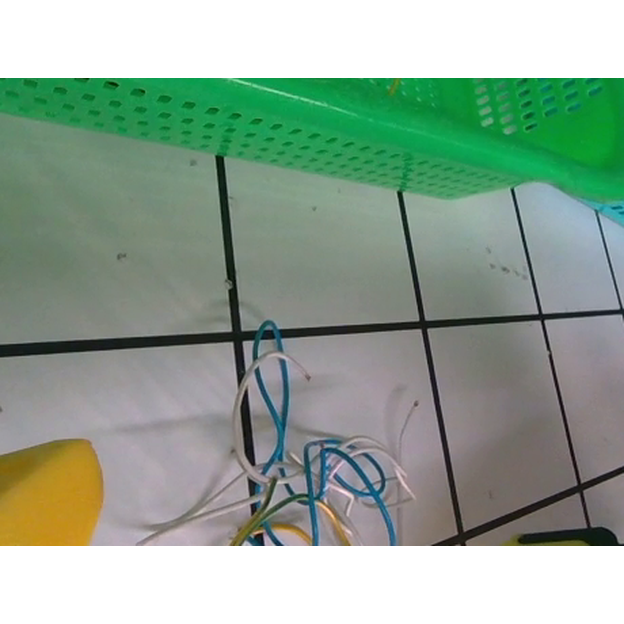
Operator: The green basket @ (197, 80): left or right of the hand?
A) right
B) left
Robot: B)
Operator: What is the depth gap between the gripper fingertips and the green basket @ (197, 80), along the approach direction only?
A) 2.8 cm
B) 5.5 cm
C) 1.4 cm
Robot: B)
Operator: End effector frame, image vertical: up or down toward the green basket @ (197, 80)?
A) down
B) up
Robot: B)
